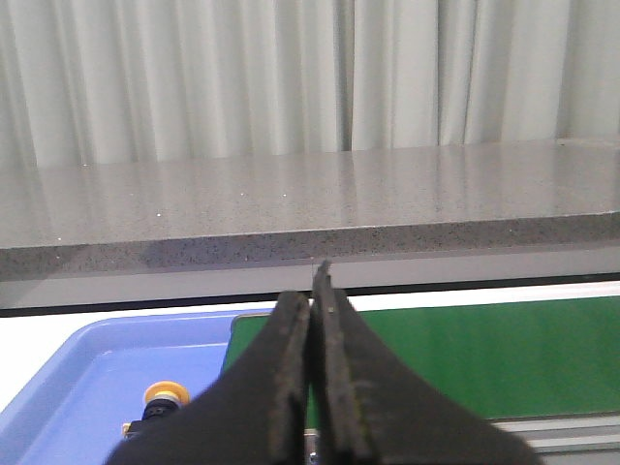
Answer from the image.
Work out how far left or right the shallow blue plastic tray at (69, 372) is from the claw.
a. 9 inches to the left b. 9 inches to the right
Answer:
a
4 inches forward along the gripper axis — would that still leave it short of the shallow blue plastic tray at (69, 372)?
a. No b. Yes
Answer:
b
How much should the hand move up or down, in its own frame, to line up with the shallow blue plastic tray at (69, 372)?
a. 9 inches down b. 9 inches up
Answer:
a
